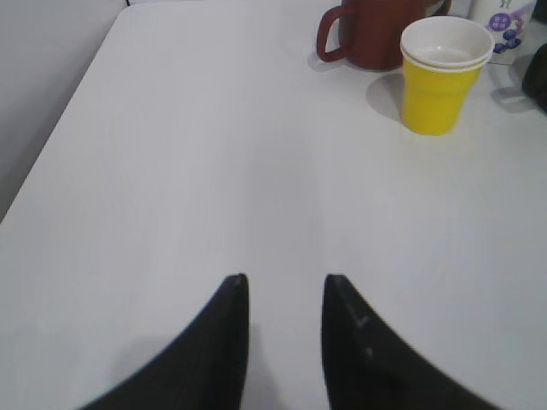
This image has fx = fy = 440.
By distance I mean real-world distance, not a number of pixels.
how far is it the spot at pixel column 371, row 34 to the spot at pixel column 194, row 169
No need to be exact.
Just about 22 centimetres.
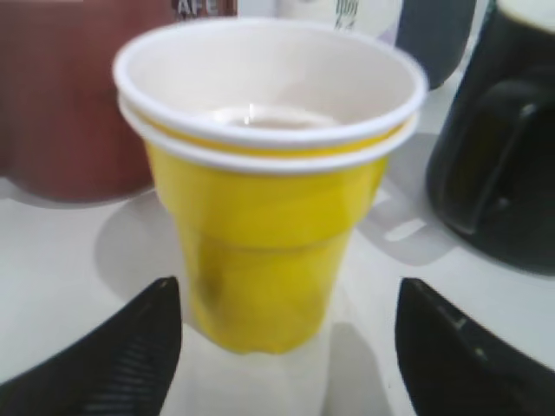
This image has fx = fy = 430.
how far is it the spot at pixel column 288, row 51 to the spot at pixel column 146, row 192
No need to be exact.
Just about 10 centimetres.
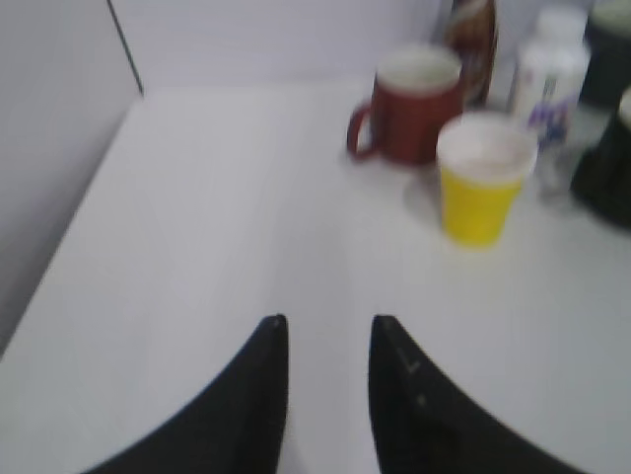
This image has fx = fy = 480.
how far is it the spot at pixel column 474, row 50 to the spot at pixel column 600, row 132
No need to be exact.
Just about 15 centimetres.
